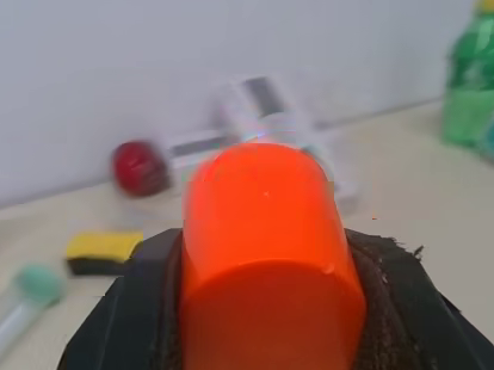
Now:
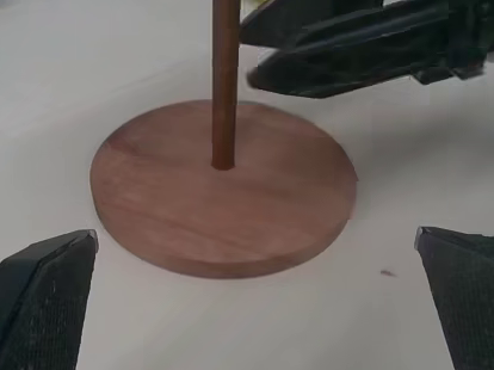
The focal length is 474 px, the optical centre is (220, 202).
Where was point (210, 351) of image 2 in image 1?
out of view
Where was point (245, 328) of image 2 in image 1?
out of view
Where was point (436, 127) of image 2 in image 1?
out of view
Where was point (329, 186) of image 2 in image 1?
out of view
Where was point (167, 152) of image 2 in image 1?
out of view
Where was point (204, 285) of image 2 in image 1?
out of view
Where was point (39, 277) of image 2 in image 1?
on the gripper
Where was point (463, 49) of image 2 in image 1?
out of view
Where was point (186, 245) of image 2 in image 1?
out of view
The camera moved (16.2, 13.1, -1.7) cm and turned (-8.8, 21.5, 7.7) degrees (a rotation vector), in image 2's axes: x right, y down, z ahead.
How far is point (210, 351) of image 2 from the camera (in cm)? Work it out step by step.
In image 1: out of view, so can't triangulate
Depth ≈ 18.1 cm
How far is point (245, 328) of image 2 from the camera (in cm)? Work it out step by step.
In image 1: out of view, so can't triangulate
Depth ≈ 18.9 cm
